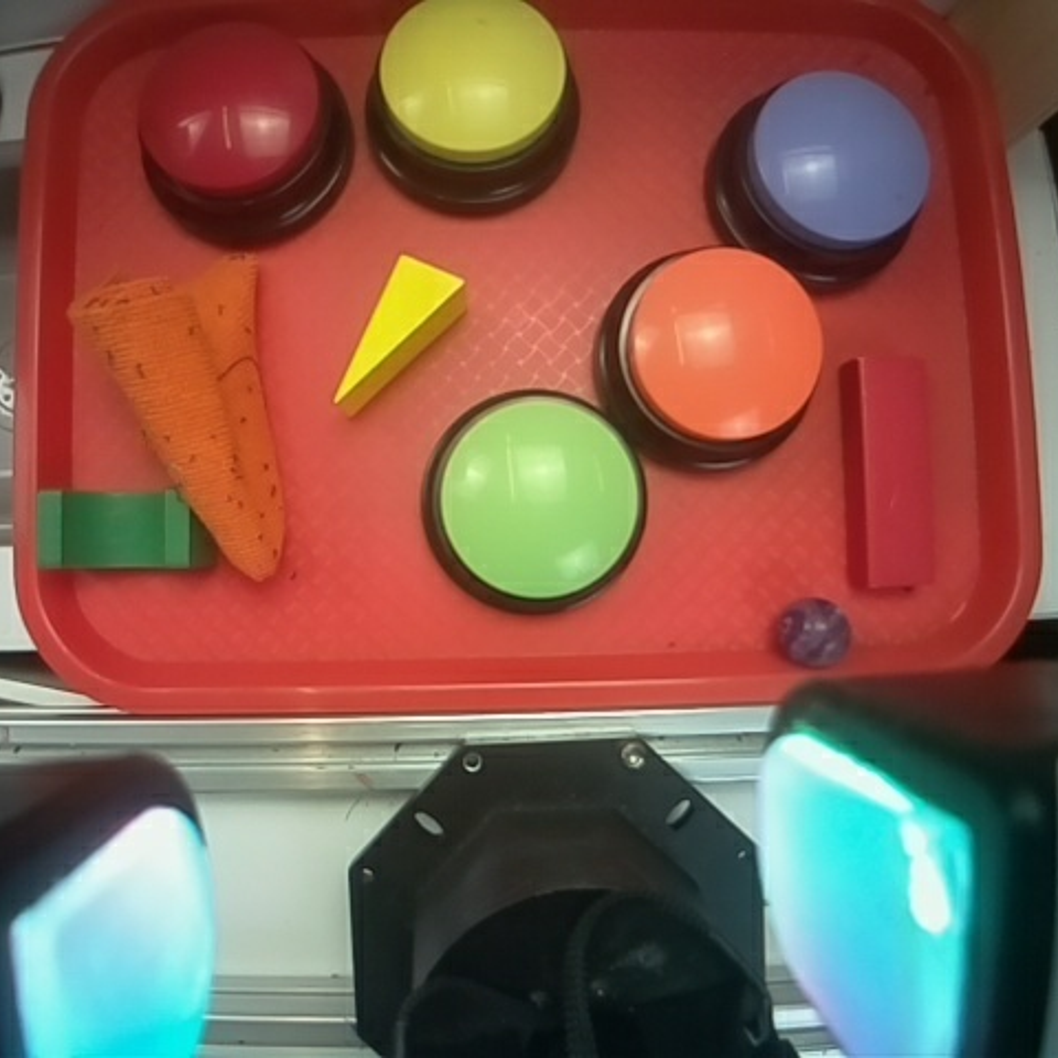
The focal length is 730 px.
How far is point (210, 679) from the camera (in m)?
0.279
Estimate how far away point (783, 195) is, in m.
0.269
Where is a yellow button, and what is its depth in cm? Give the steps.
Pixel: (470, 67)
Opposite edges: (380, 81), (565, 81)
Size in the image = 565 - 380 = 185 px
True size: about 7.0 cm
Depth = focal length * true size / size in the image = 730 * 7.0 / 185 = 27.6 cm
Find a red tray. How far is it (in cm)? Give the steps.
Pixel: (362, 629)
Opposite edges: (20, 357), (1026, 357)
Size in the image = 1026 - 20 = 1006 px
True size: about 40.9 cm
Depth = focal length * true size / size in the image = 730 * 40.9 / 1006 = 29.7 cm
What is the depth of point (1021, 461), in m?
0.288
